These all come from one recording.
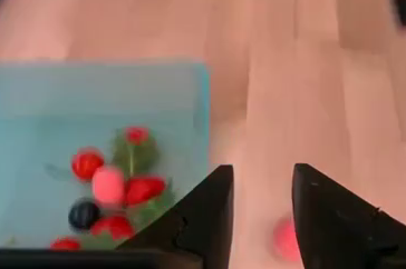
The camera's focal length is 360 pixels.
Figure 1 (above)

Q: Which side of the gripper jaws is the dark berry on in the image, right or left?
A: left
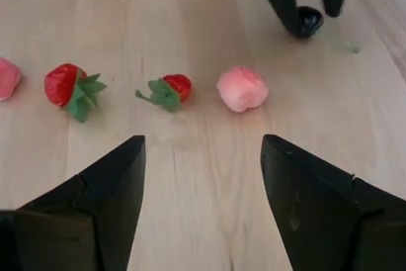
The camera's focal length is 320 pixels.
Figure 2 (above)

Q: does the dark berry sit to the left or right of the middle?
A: right
